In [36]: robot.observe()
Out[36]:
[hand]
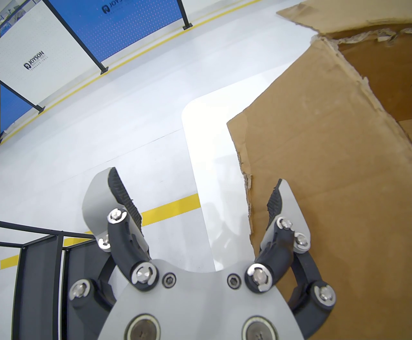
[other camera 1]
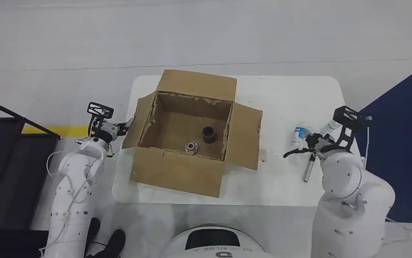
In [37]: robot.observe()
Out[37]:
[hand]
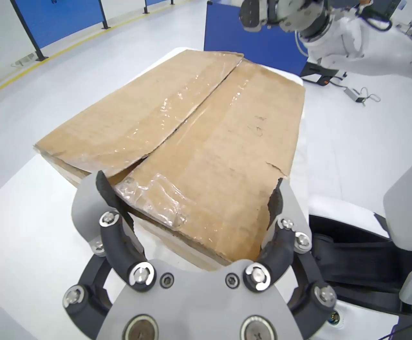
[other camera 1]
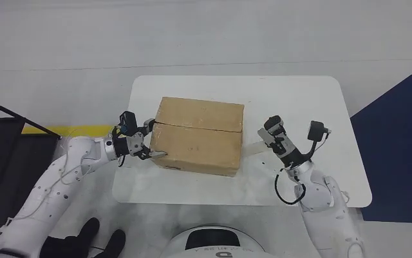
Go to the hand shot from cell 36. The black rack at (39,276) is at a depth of 63 cm.
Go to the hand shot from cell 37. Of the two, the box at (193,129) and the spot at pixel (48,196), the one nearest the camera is the box at (193,129).
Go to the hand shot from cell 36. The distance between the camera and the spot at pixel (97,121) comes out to 171 cm.
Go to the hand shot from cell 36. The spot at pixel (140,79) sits 183 cm from the camera.
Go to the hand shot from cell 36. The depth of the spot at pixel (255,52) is 143 cm.
